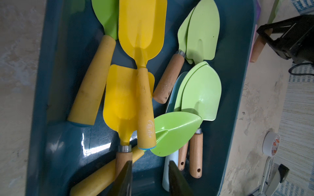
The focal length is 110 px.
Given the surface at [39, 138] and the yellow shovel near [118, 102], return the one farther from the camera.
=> the yellow shovel near [118, 102]
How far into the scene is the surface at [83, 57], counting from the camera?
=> 13.3 centimeters
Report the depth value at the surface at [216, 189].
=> 18.6 centimeters
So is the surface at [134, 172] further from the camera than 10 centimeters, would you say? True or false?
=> true
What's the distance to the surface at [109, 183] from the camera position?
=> 14.9 centimeters
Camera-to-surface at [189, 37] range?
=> 18.0 centimeters
